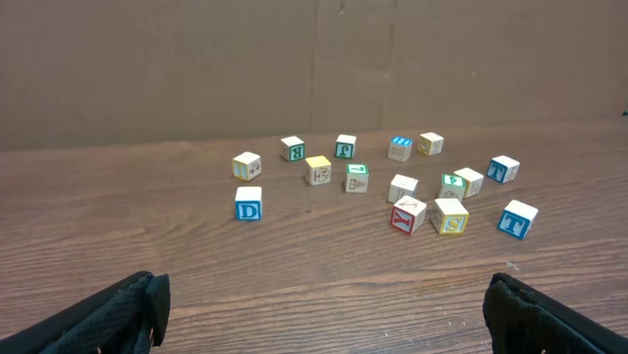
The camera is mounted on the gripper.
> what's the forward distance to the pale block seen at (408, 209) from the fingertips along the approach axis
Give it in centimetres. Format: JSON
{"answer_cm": 24.4}
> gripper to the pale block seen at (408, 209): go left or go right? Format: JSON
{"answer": "right"}
